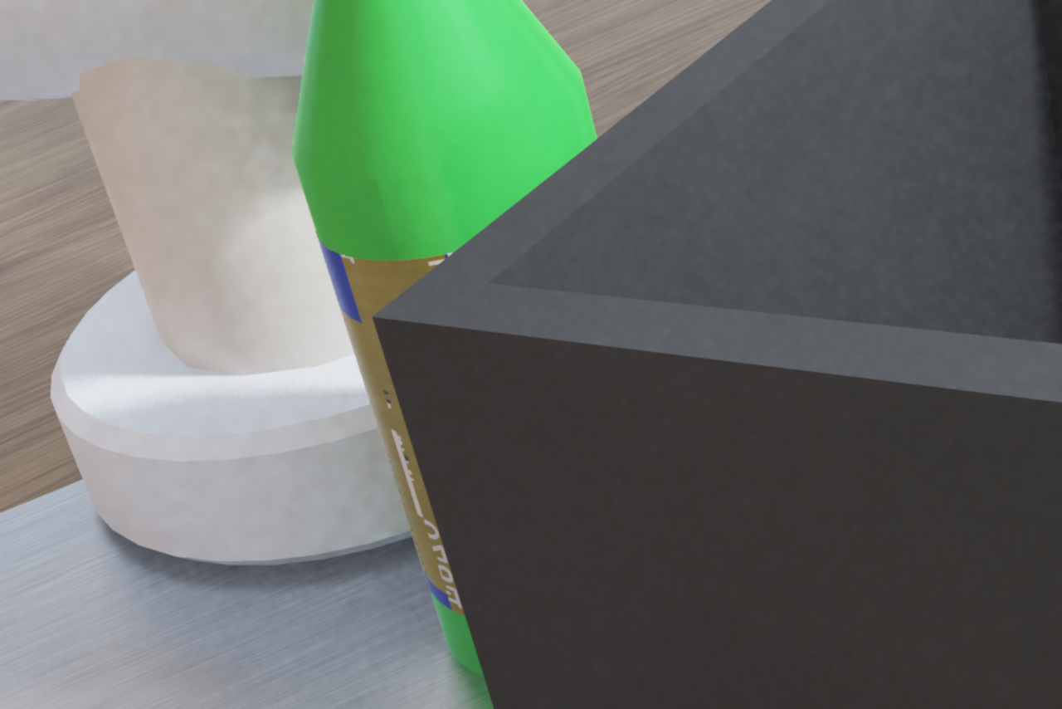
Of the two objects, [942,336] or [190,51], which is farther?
[190,51]

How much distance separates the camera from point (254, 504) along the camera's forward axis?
1.469 feet

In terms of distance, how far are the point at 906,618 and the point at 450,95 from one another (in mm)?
137

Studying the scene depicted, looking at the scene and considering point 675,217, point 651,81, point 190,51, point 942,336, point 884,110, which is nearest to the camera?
point 942,336

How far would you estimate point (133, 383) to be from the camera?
1.570 ft

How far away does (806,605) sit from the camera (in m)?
0.257

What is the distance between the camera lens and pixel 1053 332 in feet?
1.416

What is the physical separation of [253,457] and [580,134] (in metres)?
0.123

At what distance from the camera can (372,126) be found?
348 millimetres

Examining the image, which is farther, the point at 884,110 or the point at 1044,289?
the point at 1044,289

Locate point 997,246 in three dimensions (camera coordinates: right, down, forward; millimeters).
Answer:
(93, -21, 405)

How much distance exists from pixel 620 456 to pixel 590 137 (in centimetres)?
11.6

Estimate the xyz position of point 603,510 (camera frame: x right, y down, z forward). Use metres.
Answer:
(0.010, 0.021, 0.270)

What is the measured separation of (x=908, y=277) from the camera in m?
0.376

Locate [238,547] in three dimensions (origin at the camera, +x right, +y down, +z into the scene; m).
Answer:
(-0.065, 0.043, 0.456)

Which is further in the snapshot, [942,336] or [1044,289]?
[1044,289]

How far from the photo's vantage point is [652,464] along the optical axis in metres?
0.260

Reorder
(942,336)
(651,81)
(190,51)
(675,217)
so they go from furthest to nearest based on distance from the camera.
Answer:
(651,81), (190,51), (675,217), (942,336)

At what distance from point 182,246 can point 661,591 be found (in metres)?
0.215

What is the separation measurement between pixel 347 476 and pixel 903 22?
0.158m

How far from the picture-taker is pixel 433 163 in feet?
1.135

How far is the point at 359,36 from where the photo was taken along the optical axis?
347 mm

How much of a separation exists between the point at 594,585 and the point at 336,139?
0.357ft
